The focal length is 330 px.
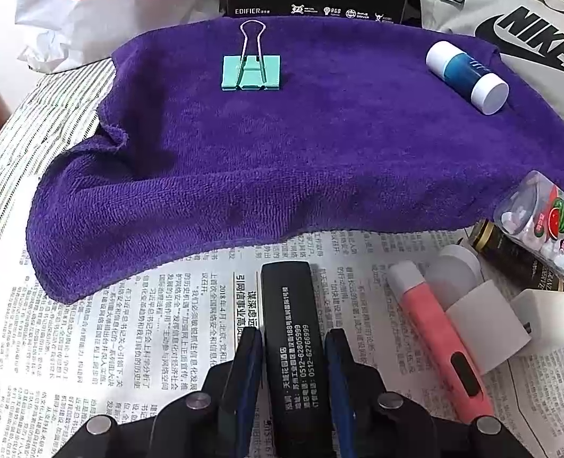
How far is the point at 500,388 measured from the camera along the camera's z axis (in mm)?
107

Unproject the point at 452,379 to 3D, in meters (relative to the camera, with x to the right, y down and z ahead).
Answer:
(0.063, 0.055, 0.101)

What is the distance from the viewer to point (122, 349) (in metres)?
0.117

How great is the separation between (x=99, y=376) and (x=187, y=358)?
0.132ft

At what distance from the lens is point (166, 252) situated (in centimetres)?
13.8

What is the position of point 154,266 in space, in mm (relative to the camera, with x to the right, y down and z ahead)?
(-58, 16, 141)

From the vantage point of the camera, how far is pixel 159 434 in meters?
0.059

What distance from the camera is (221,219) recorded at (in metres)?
0.131

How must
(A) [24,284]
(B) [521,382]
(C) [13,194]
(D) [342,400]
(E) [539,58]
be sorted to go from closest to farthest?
(D) [342,400]
(B) [521,382]
(A) [24,284]
(C) [13,194]
(E) [539,58]

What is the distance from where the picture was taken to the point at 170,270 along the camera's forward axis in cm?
14.0

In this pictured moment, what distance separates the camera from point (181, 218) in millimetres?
126

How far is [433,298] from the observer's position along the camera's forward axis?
0.117 metres

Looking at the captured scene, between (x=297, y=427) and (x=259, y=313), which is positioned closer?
(x=297, y=427)

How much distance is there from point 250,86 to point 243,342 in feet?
0.594

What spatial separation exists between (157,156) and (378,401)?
0.166 m

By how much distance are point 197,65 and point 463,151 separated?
21.0 centimetres

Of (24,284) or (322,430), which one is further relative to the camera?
(24,284)

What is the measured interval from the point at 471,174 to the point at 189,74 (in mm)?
211

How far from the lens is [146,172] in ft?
0.544

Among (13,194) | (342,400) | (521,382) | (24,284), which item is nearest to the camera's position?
(342,400)

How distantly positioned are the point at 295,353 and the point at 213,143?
0.129m

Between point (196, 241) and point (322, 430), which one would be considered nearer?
point (322, 430)

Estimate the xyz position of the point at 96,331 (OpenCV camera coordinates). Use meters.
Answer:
(-0.081, 0.043, 0.121)
